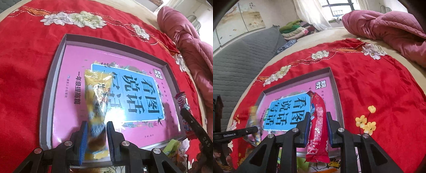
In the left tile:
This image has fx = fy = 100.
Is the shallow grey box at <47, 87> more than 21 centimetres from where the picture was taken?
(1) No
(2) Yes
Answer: 1
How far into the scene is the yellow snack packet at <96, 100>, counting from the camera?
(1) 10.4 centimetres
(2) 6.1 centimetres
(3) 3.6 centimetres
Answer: 1
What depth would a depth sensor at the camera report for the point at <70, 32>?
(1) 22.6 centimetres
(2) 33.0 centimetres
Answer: 1
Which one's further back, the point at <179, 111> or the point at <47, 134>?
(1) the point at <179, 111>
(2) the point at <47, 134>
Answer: 1
